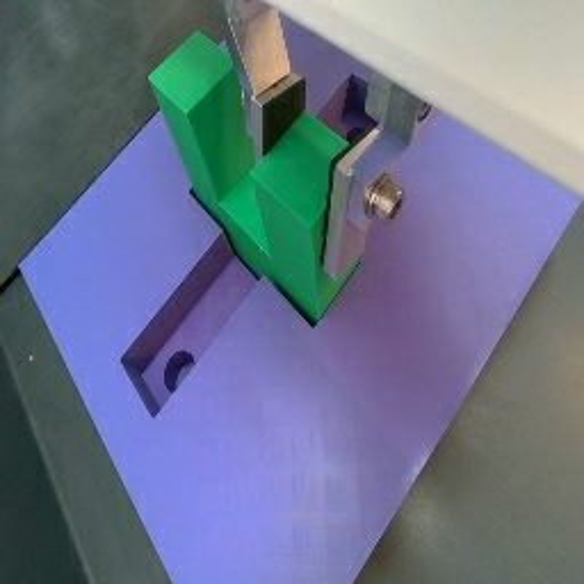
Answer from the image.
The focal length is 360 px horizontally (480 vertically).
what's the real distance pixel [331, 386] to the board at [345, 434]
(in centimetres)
1.6 centimetres
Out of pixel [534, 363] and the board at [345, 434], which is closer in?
the board at [345, 434]
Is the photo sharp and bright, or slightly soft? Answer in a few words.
Slightly soft and low-resolution
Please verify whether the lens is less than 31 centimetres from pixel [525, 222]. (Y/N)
Y
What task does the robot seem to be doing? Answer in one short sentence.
The gripper seems to be inserting a part into a matching slot or removing it from one.
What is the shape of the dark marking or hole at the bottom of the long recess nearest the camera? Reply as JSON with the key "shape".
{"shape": "round"}
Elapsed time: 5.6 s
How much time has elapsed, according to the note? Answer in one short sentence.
The elapsed time is 5.6 s.
